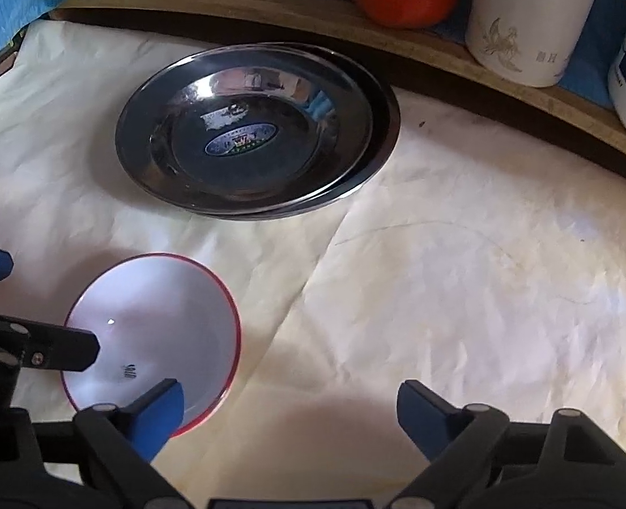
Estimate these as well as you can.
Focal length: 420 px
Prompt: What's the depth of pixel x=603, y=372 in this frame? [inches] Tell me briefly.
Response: 7.2 inches from the camera.

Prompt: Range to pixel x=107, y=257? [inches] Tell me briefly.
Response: About 8.7 inches.

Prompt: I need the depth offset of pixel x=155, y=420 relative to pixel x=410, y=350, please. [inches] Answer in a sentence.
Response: I'd say -3.7 inches.

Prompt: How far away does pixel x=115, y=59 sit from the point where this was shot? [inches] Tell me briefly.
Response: Roughly 12.8 inches.

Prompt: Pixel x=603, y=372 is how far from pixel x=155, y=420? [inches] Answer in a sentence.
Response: It comes to 8.6 inches.

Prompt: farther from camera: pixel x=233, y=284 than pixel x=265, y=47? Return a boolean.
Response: false

